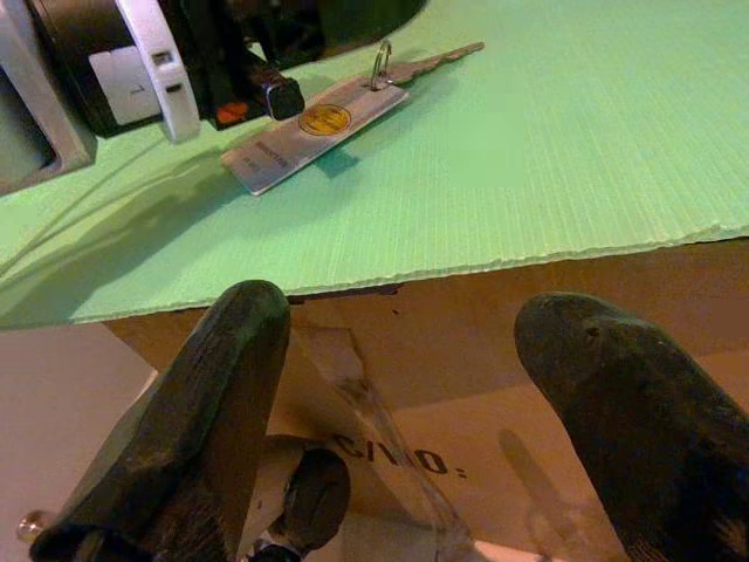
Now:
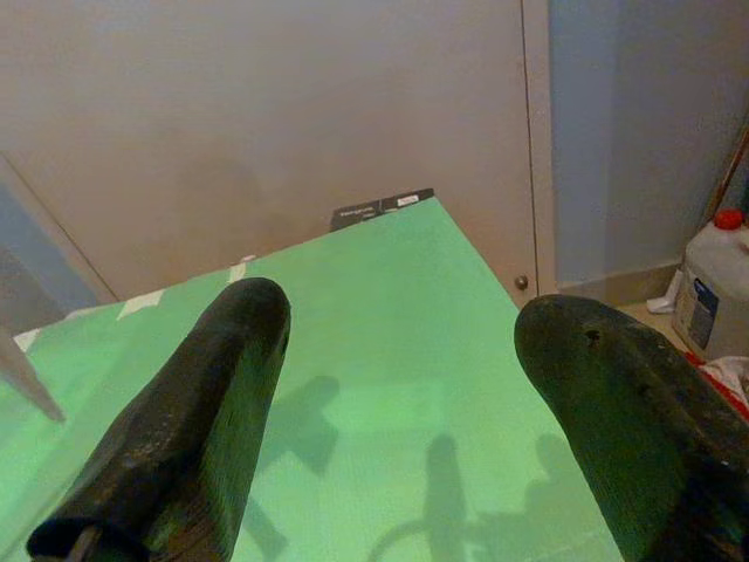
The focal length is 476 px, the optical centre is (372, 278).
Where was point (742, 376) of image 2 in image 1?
out of view
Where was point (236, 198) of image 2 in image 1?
out of view
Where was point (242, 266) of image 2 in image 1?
out of view
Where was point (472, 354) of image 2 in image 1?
out of view
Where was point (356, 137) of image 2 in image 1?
out of view
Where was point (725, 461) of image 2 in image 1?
on the gripper
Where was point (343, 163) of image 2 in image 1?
out of view
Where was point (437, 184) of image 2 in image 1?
out of view
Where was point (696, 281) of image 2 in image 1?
out of view
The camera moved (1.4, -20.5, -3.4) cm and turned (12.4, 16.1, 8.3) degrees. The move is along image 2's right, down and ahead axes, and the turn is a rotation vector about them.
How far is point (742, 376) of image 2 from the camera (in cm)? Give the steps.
Match in image 1: out of view, so can't triangulate
Depth ≈ 81.6 cm
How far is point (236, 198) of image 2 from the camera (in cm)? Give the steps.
Match in image 1: out of view, so can't triangulate
Depth ≈ 89.4 cm
